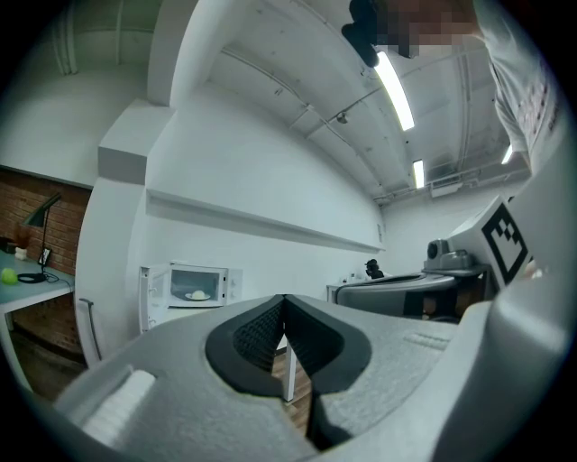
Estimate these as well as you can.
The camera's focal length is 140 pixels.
how far is it the spot at pixel (x=246, y=183) to the spot at pixel (x=289, y=256)
Answer in m. No need to be exact. Answer in a sentence.
Answer:
The spot at pixel (x=289, y=256) lies at a distance from the spot at pixel (x=246, y=183) of about 0.9 metres.
how far is it the spot at pixel (x=223, y=175) to the spot at pixel (x=311, y=125)
Answer in m. No need to be exact. Answer in a sentence.
Answer:
The spot at pixel (x=311, y=125) lies at a distance from the spot at pixel (x=223, y=175) of about 1.7 metres.
how far is it the spot at pixel (x=284, y=114) to the spot at pixel (x=322, y=261)
Answer in m. No need to be exact. Answer in a sentence.
Answer:
The spot at pixel (x=322, y=261) lies at a distance from the spot at pixel (x=284, y=114) of about 2.3 metres.
How far back from the lens is the spot at pixel (x=284, y=114)? Answer in m. No need to be exact. Answer in a sentence.
Answer:
The distance from the camera to the spot at pixel (x=284, y=114) is 1.7 metres.
Depth ordering question: the spot at pixel (x=223, y=175) in front of the spot at pixel (x=322, y=261) relative to the camera? Answer yes or no.
Answer:
Yes.
Please tell me whether the spot at pixel (x=311, y=125) or the spot at pixel (x=289, y=256) is farther from the camera. Answer in a sentence.
Answer:
Out of the spot at pixel (x=311, y=125) and the spot at pixel (x=289, y=256), the one further from the camera is the spot at pixel (x=311, y=125).
So how far away from us is the spot at pixel (x=246, y=183) in this picture? Answer in m. No need to be exact. Answer in a sentence.
Answer:
Relative to the camera, the spot at pixel (x=246, y=183) sits at a depth of 1.2 metres.
